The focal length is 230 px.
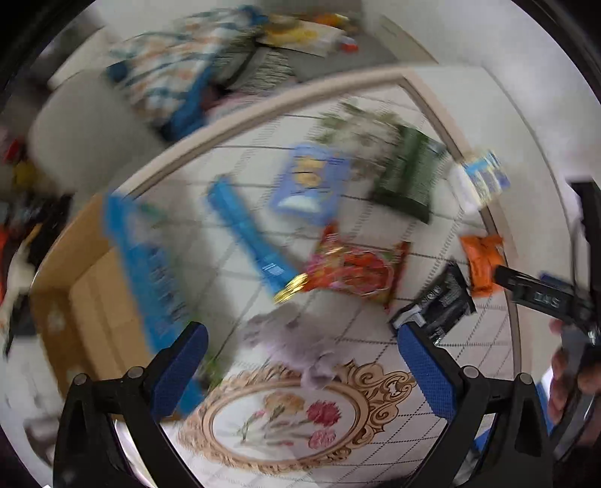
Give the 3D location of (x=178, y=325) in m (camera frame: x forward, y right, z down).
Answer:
(0.227, -0.140, 0.079)

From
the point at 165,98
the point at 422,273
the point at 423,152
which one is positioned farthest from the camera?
the point at 165,98

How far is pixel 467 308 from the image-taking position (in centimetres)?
23.5

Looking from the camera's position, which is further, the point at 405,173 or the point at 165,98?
the point at 165,98

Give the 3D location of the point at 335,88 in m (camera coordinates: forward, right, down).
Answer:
(0.281, 0.052, -0.256)

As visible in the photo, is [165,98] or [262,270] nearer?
[262,270]

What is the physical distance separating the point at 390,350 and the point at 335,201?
19.5cm

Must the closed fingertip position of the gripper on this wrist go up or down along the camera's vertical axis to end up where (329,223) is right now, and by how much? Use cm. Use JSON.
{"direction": "up", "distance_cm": 7.0}

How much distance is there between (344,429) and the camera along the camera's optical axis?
0.839ft

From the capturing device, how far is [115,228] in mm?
173

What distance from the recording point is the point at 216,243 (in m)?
0.278

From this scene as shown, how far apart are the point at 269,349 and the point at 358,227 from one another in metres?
0.179

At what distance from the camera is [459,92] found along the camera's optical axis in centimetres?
27.2

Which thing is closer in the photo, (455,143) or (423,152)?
(423,152)

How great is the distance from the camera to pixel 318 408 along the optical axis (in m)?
0.260

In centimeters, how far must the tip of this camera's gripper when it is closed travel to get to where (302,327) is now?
14.1

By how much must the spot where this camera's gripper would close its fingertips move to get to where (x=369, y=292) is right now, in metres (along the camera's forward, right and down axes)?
(0.113, 0.074, 0.005)

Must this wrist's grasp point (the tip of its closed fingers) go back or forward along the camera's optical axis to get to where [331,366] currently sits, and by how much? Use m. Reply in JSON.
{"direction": "forward", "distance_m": 0.099}

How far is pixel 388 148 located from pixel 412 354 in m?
0.269

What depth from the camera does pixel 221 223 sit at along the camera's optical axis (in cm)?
27.9

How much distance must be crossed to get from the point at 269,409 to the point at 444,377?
0.275 meters

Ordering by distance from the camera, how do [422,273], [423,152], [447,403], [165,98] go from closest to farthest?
1. [447,403]
2. [423,152]
3. [422,273]
4. [165,98]

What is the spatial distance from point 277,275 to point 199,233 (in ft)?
0.400

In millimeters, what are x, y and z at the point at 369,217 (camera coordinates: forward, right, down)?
(269, 81, -46)

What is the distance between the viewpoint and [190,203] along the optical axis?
0.930ft

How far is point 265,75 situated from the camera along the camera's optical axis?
63.0 centimetres

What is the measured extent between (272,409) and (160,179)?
37.1cm
